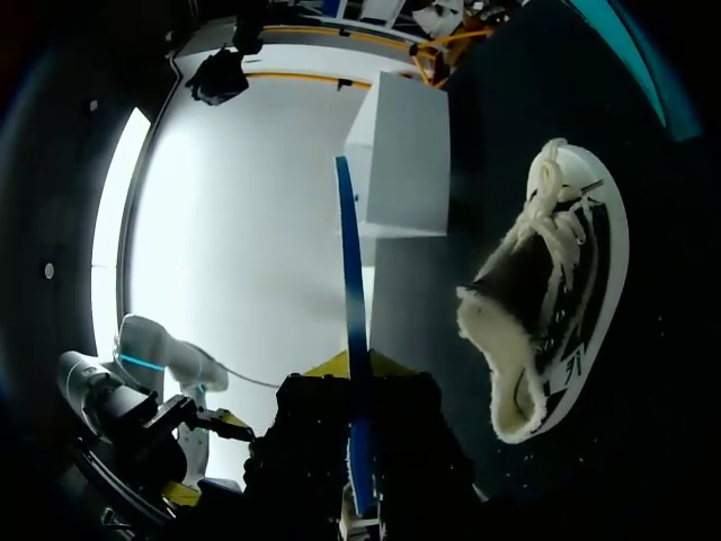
Input: Depth to the white box at x=400, y=158, please. (in centimetres) Return JSON.
Output: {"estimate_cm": 34.2}
Input: Say how far the white box at x=400, y=158 is from the surface at x=205, y=120. (in centimetres) Return JSON.
Output: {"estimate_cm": 199.4}
Input: At what distance from the camera does the surface at x=419, y=104 appear? (in centimetres) Return JSON.
Output: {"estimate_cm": 34.0}
Input: What's the distance from my viewpoint to the surface at x=178, y=185? (in centimetres) Return JSON.
Output: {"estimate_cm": 134.0}
Input: Which one is closer to the lens, the surface at x=454, y=289 or the surface at x=205, y=120, in this image? Return JSON.
Output: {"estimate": "surface at x=454, y=289"}
Input: So how far is the surface at x=419, y=104 from the surface at x=439, y=335? (in centimetres) Return JSON.
Output: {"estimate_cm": 40.2}
Input: Measure the surface at x=178, y=185 to the surface at x=454, y=289, straight line. (in centimetres) Return JSON.
Output: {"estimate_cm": 194.2}
